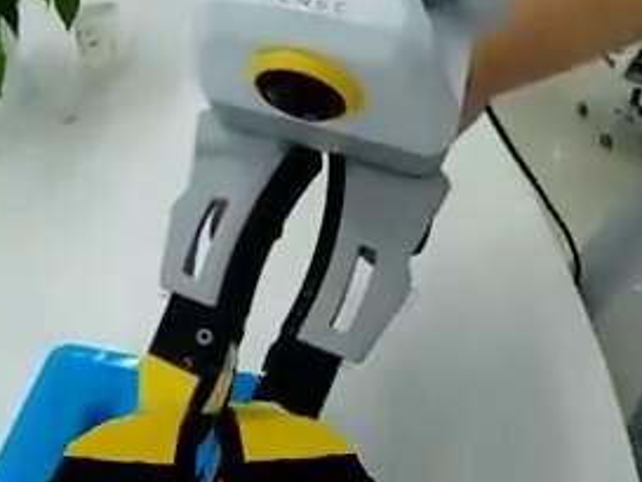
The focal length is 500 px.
**From this vantage point, how far off is the point at (210, 182)? Reply in plain English.**
Roughly 160 mm from the viewpoint.

**how far away is the point at (311, 175) from the camera in this shot
Reply in plain English.**
About 172 mm.

**Determine whether the point at (313, 24) or the point at (499, 386) is closer to the camera. Reply in plain English.**
I'd say the point at (313, 24).

**The point at (499, 386) to the point at (210, 182), how far? Reply in plain English.**
About 224 mm.

**How much distance separates the camera from the point at (466, 436)? Reply in plain English.**
Estimated at 259 mm.

